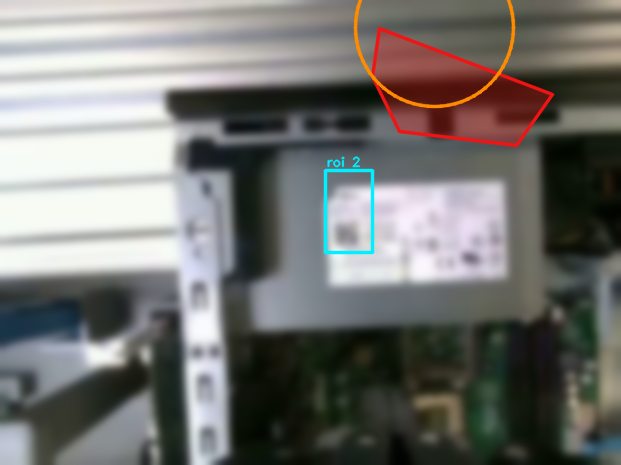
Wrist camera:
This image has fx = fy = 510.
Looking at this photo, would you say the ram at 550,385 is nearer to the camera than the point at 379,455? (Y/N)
N.
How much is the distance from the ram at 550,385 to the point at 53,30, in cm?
About 44.1 centimeters.
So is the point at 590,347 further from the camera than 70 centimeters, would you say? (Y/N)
N.
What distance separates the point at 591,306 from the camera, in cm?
About 35.2 centimeters.
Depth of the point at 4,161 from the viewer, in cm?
About 39.7 centimeters.
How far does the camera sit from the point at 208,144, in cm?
About 21.6 centimeters.
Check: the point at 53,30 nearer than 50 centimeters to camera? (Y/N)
Y.
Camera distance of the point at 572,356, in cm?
About 34.6 centimeters.
